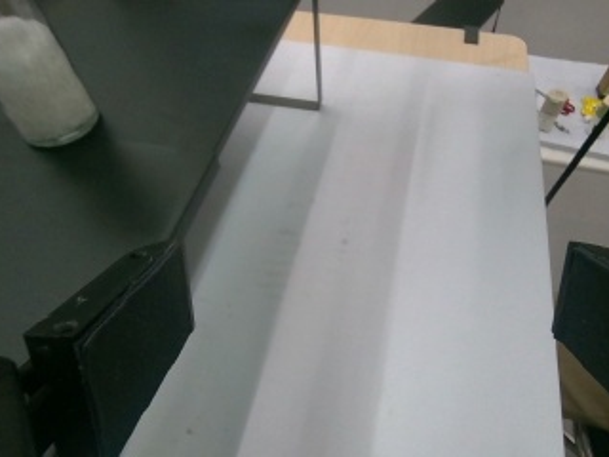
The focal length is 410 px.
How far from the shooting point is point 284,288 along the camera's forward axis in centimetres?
39.4

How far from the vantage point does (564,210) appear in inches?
47.18

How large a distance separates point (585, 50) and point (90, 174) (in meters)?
2.118

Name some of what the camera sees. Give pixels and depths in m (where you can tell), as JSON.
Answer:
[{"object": "shelf", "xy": [40, 219]}, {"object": "jar", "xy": [27, 77], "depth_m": 0.255}]

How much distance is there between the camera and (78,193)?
0.868 ft

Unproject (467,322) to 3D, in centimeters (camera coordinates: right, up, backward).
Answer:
(14.8, -8.6, -36.6)

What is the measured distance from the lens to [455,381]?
1.105 ft

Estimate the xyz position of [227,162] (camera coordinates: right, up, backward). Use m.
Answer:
(-0.090, 0.077, -0.492)

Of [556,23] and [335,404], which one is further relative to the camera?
[556,23]

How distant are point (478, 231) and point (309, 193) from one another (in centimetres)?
18.6

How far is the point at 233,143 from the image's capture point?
0.511 meters

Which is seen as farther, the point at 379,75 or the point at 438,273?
the point at 379,75

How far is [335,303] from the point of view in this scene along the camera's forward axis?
38.3 cm

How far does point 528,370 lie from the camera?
1.109 ft

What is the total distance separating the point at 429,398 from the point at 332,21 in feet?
2.122

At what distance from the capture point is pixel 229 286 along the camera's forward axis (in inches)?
15.69

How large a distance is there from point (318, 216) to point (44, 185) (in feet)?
0.816

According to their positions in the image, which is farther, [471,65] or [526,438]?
[471,65]
